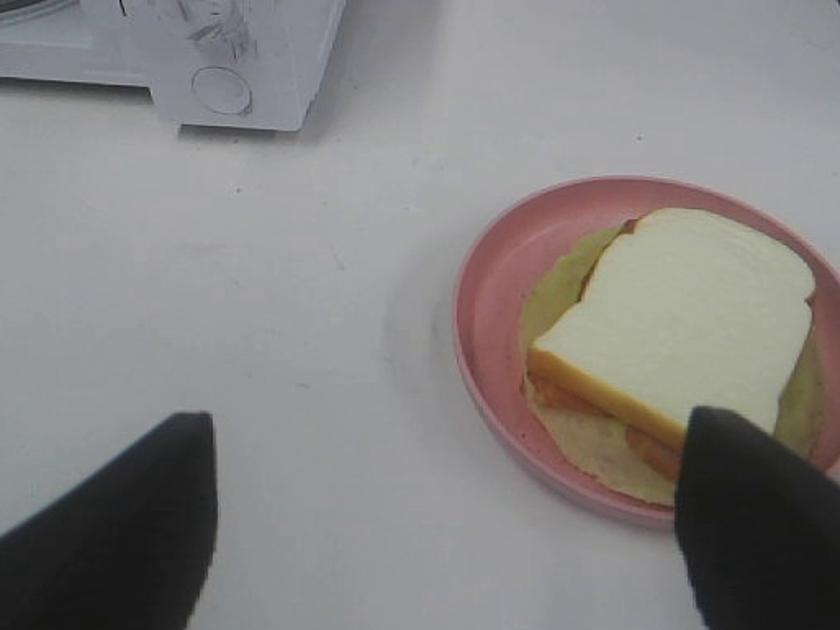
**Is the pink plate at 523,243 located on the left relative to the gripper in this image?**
no

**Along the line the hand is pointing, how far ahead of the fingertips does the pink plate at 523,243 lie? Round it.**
33 cm

